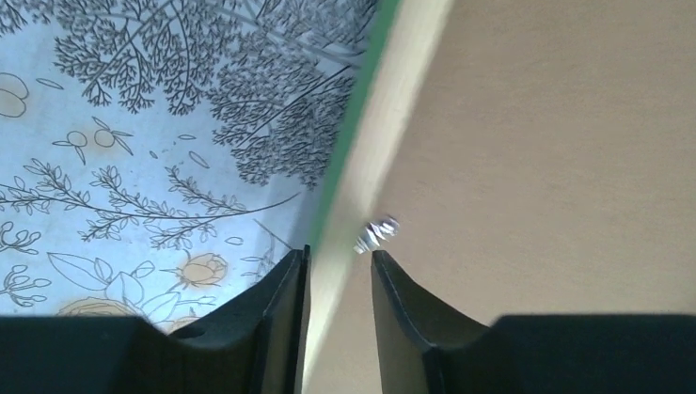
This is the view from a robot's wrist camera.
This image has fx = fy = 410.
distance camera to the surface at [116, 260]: 6.6 in
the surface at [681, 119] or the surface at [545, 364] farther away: the surface at [681, 119]
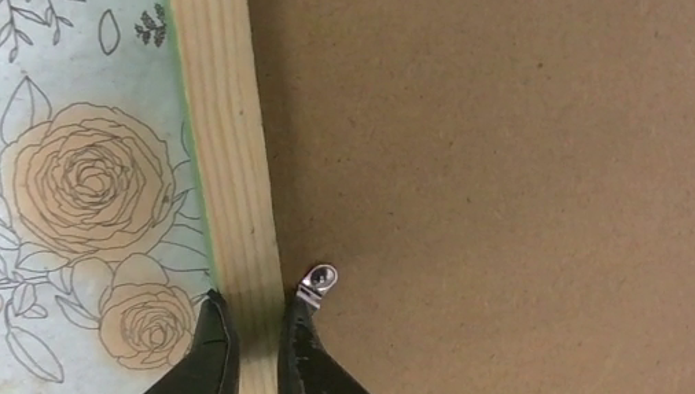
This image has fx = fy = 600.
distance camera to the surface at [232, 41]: 4.9 in
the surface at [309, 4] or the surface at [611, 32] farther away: the surface at [611, 32]
